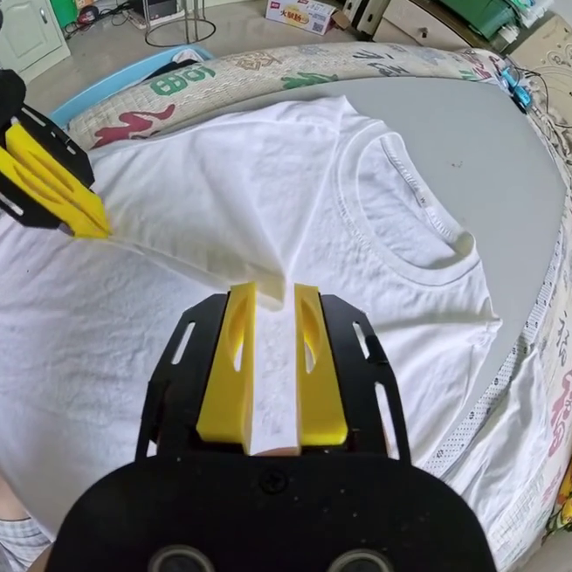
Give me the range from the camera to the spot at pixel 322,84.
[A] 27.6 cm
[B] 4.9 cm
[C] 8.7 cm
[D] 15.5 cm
[A]
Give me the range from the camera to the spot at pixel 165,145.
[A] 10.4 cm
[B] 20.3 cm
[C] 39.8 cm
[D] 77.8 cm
[B]
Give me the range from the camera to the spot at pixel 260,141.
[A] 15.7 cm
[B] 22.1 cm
[B]
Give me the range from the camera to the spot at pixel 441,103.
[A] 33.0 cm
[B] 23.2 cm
[A]
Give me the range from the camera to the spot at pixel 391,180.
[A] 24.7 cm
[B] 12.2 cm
[A]
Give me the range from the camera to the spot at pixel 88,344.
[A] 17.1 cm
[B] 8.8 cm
[A]
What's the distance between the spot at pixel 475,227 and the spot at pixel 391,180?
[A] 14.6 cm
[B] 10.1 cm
[A]
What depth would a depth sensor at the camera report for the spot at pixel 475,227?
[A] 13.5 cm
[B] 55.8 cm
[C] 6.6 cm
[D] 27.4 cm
[D]
